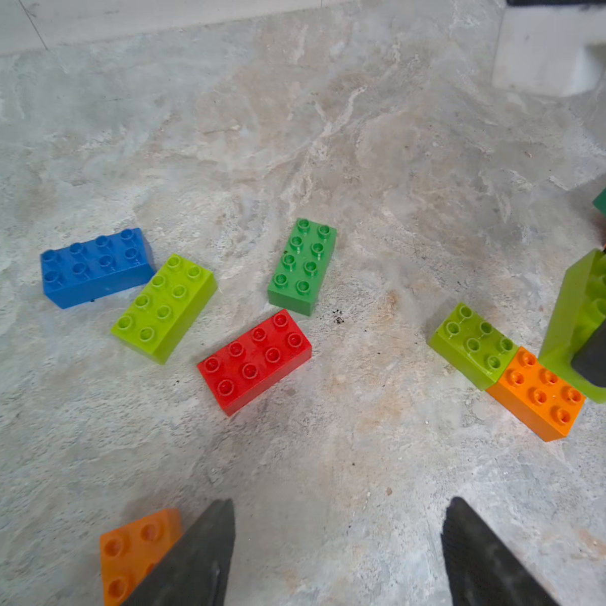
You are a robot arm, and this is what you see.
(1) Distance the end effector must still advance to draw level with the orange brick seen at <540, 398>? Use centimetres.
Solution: 9.8 centimetres ahead.
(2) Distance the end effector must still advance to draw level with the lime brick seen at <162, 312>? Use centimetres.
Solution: 12.5 centimetres ahead.
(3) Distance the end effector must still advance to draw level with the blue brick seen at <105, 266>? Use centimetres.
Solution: 14.5 centimetres ahead.
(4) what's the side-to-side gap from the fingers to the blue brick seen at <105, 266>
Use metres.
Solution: Should be 0.149 metres left.
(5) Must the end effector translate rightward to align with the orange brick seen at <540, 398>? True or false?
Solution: true
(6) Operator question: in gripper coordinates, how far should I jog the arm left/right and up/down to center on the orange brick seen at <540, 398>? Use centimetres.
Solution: Move the gripper 12.0 centimetres right and 4.5 centimetres down.
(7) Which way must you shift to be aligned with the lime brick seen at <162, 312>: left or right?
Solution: Left, as far as I can tell.
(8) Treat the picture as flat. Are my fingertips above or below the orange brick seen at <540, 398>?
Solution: The fingertips appear below the orange brick seen at <540, 398> in the picture.
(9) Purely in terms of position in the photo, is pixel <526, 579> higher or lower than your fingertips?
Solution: In the photo, pixel <526, 579> appears lower than the fingertips.
